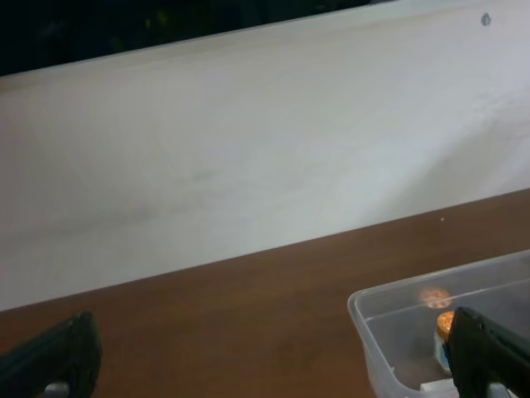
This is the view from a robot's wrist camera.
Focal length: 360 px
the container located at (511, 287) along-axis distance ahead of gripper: 0.231 metres.
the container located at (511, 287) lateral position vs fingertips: Right by 0.250 metres.
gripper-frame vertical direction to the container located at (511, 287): Down.
